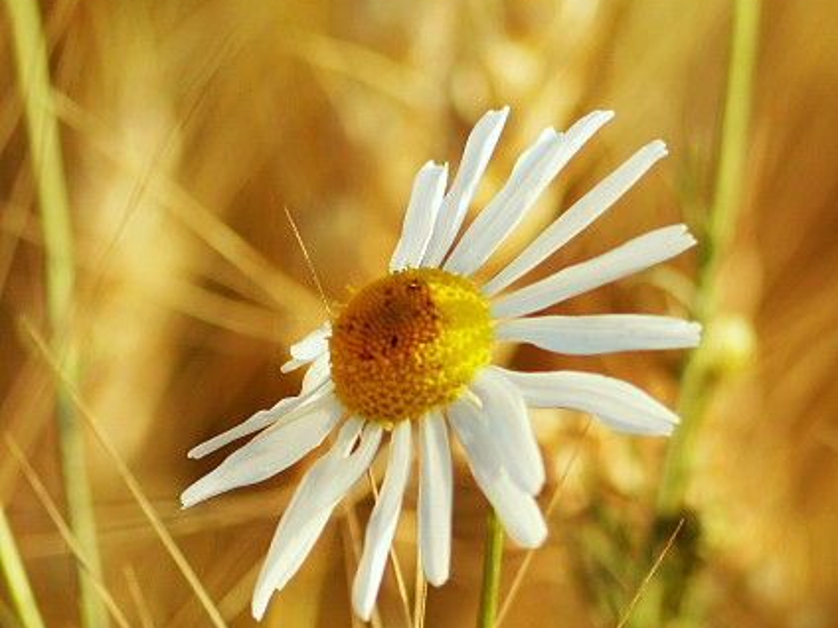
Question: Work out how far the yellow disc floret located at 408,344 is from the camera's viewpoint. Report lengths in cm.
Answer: About 12.9 cm from the camera.

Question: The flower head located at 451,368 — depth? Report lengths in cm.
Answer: Depth: 13.1 cm.

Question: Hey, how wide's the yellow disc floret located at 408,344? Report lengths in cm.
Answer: Close to 1.1 cm.

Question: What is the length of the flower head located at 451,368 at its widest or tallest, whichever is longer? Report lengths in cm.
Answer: Somewhere around 3.8 cm.

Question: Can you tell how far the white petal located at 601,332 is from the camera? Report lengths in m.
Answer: 0.123 m or so.

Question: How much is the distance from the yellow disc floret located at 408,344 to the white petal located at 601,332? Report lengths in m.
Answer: Around 0.013 m, point to point.

